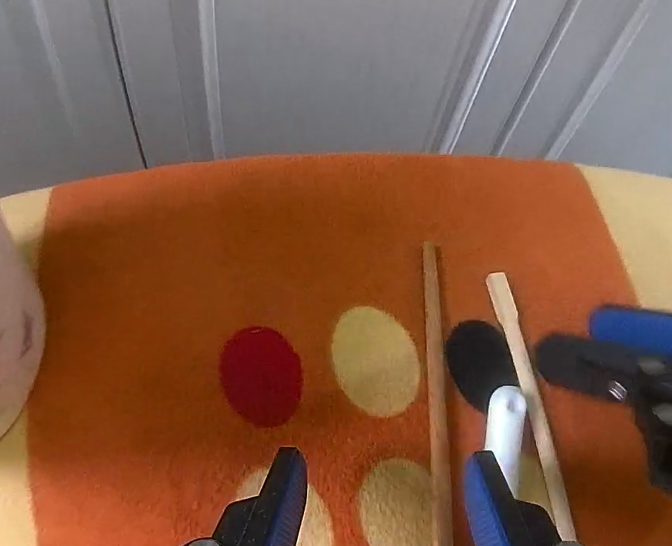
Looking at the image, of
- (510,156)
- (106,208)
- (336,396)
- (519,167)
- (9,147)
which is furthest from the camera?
(510,156)

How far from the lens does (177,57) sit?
42.9 cm

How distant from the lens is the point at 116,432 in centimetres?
14.3

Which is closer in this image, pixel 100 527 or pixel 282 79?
pixel 100 527

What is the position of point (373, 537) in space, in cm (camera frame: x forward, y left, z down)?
(13.3, -1.1, 8.3)

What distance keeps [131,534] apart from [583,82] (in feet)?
2.009

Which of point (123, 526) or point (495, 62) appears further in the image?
point (495, 62)

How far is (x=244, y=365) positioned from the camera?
16.0 centimetres

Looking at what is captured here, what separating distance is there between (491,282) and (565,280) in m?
0.039

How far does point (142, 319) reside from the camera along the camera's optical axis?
166 millimetres

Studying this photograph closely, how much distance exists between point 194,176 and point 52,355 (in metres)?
0.096

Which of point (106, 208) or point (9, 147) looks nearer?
point (106, 208)

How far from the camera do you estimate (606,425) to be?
0.159 meters

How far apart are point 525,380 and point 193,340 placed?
0.401 feet

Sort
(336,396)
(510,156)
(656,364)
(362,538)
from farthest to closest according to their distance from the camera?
1. (510,156)
2. (336,396)
3. (362,538)
4. (656,364)

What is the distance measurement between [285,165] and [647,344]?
0.540 ft

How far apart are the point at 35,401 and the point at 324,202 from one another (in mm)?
139

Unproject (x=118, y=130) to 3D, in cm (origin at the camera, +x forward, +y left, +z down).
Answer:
(49.4, 25.1, -17.1)

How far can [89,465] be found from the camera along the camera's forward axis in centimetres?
13.6

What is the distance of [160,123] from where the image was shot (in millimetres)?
500

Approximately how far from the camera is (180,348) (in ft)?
0.528

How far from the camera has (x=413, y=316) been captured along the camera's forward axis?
17.5cm

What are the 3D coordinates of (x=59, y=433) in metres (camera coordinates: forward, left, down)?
(0.141, 0.100, 0.052)
